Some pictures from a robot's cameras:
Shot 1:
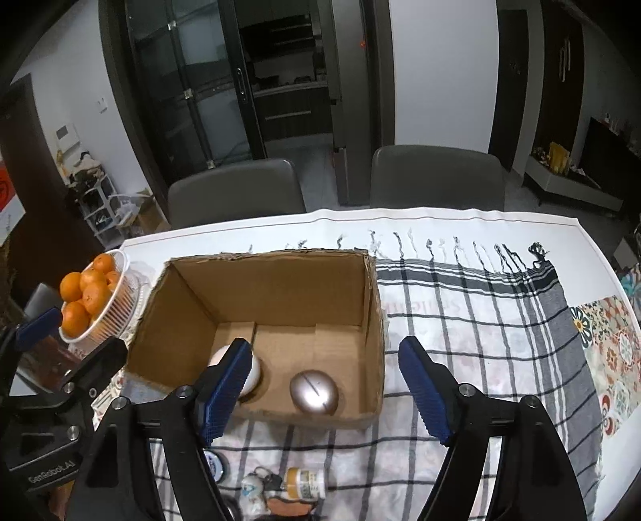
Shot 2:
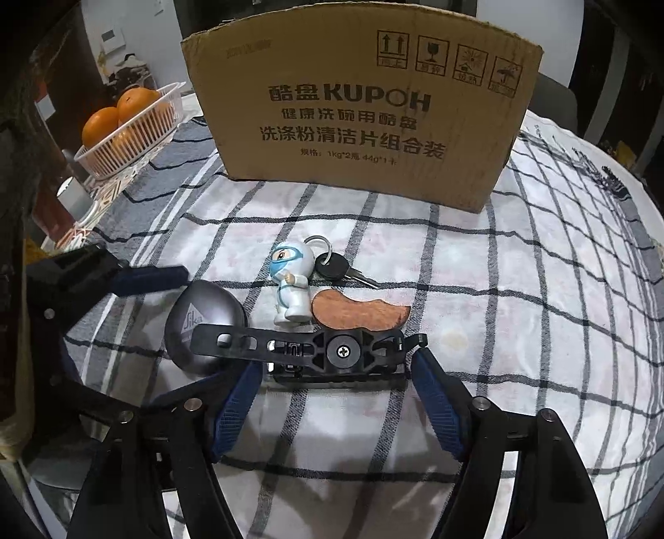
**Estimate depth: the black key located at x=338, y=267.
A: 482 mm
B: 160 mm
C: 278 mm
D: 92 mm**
B

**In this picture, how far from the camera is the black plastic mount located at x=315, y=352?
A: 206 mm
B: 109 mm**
B

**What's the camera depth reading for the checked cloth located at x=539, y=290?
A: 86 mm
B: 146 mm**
B

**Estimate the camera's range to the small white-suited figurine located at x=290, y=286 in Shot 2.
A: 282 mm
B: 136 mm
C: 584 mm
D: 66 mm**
B

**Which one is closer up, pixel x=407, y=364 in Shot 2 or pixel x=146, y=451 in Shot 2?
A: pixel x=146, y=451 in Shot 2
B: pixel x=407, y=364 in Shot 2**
A

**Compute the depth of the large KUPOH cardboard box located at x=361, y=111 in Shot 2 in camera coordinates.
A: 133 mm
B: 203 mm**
A

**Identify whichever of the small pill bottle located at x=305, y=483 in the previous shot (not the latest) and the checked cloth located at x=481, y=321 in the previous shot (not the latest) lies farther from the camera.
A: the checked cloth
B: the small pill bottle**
A

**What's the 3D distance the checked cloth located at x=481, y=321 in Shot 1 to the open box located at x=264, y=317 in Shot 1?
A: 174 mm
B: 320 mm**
B

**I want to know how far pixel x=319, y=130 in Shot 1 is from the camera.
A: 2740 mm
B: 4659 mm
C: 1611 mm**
A

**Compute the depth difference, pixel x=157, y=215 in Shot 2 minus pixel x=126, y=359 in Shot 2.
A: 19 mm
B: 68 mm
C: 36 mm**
B

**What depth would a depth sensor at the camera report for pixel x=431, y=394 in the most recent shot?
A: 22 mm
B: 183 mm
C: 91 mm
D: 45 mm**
C

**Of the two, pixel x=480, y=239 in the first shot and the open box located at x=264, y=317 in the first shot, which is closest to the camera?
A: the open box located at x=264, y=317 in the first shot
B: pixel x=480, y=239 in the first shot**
A

